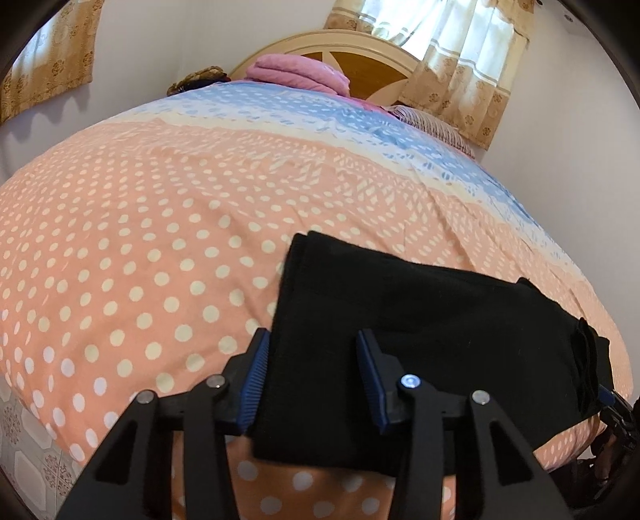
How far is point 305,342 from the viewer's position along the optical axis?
110 mm

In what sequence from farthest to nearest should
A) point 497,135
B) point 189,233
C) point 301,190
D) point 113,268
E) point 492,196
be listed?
point 497,135, point 492,196, point 301,190, point 189,233, point 113,268

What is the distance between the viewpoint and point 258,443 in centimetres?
8.2

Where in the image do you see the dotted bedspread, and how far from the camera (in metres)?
(160, 224), 0.155 metres

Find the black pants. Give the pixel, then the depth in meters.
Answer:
(420, 320), 0.134 meters

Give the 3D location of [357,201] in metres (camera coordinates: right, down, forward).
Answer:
(0.050, -0.080, 0.255)

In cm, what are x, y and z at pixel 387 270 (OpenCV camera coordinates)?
(4.5, -0.2, 14.2)

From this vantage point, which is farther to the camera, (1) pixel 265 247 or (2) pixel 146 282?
(1) pixel 265 247

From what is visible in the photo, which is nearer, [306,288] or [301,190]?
[306,288]

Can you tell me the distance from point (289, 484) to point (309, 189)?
9.54 inches

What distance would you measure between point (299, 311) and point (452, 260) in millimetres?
189

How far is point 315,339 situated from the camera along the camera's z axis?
112 mm

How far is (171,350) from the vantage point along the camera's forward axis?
10.4cm

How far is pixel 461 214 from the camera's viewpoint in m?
0.326

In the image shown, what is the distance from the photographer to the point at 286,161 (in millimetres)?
277

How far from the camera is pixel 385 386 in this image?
7.4 cm

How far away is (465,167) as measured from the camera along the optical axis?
728 mm

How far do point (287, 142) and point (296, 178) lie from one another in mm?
121

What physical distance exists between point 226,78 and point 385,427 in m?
1.864
